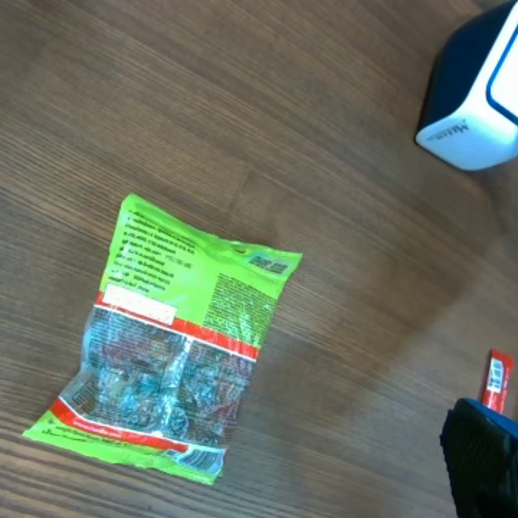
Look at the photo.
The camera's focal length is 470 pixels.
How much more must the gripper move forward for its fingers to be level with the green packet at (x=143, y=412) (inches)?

5.8 inches

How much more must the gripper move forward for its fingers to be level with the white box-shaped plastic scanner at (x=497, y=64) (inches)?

13.0 inches

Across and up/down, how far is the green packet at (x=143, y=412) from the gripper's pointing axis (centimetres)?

left: 4.4 centimetres, down: 13.9 centimetres

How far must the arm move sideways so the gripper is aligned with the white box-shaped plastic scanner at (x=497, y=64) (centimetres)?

right: 22.5 centimetres

